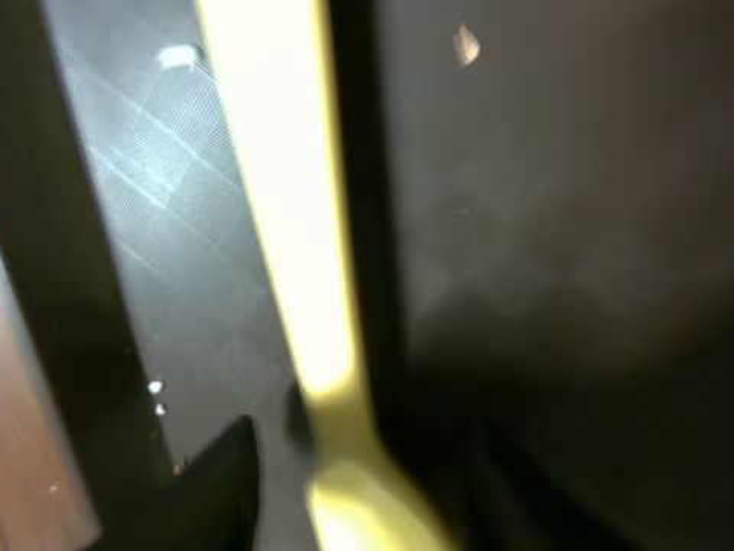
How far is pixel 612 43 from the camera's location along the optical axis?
2.87 inches

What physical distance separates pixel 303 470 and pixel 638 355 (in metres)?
0.071

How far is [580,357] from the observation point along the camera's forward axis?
91mm

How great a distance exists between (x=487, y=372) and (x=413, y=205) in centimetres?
3.4

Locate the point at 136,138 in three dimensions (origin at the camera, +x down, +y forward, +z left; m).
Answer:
(-0.025, 0.088, 0.042)

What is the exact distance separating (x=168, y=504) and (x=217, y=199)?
0.051m

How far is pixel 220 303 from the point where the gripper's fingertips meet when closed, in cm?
3.9

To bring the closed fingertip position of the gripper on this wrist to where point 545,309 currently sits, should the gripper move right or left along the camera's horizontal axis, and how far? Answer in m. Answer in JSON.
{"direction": "right", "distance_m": 0.035}

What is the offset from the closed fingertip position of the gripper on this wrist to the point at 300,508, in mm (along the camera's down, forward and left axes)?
(19, 18, 12)

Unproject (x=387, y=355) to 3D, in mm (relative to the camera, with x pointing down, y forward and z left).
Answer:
(15, 94, -4)

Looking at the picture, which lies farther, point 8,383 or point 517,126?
point 8,383

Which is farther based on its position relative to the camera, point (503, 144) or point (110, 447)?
point (110, 447)

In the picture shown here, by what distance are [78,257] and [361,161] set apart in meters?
0.061

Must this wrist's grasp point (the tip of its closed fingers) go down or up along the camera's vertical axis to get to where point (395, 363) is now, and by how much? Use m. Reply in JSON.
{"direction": "up", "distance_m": 0.018}

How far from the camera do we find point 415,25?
75 millimetres

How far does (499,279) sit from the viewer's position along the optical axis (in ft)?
0.288

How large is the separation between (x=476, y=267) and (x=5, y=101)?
0.091m

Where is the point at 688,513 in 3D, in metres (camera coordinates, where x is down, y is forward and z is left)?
(0.047, 0.100, -0.063)

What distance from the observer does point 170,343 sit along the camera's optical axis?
10.2 cm

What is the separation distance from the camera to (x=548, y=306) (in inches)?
3.48

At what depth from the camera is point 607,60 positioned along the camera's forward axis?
7.4 centimetres

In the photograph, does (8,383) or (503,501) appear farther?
(8,383)

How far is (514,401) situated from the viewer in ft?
0.312

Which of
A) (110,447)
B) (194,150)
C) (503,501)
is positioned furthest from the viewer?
(110,447)

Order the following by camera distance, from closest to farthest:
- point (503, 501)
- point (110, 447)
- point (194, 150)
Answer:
point (503, 501), point (194, 150), point (110, 447)

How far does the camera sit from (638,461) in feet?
0.318

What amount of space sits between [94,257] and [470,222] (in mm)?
74
